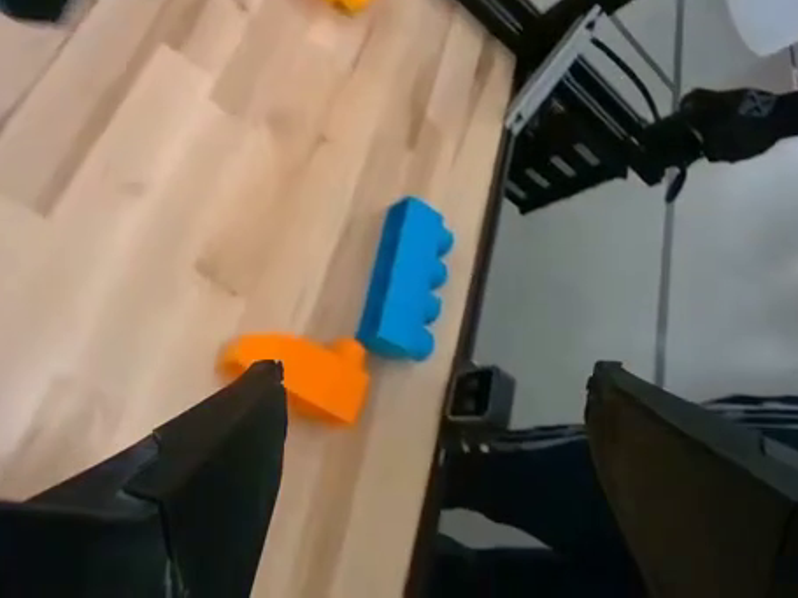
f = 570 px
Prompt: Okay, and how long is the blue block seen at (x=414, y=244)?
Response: 0.130 m

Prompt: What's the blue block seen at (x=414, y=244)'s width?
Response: 0.059 m

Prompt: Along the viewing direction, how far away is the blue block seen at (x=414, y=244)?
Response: 0.459 m

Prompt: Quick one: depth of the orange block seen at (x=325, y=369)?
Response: 0.380 m

